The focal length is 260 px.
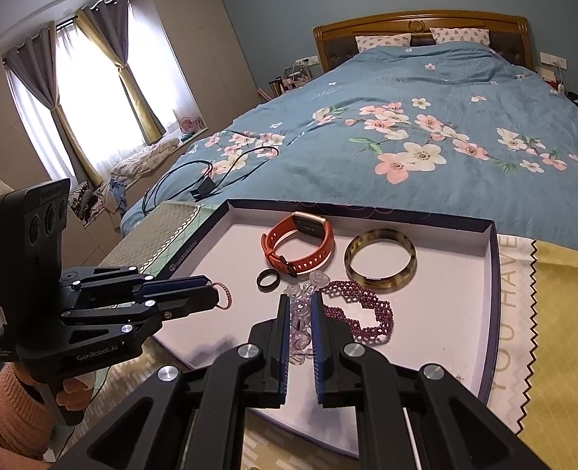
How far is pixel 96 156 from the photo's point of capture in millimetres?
1794

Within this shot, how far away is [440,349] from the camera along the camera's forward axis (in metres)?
0.139

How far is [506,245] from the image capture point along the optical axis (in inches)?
6.47

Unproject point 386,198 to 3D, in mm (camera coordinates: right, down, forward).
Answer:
(154, -57, 384)

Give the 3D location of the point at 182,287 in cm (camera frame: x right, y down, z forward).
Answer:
(-7.8, 3.8, 17.5)

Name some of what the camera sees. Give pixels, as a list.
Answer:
- clear bead necklace [300,326]

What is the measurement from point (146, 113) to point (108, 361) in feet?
8.582

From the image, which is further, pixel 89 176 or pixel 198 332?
pixel 89 176

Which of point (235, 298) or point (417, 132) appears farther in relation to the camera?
point (417, 132)

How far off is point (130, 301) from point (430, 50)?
75.80 inches

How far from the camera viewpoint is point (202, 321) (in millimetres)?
226

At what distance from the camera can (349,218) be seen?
0.239 m

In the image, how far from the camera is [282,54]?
2144mm

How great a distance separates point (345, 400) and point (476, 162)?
495 mm

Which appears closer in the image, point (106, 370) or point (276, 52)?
point (106, 370)

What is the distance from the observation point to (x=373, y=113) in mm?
593

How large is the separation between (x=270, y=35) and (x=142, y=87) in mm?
1363

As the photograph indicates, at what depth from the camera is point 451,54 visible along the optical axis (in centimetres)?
106.5
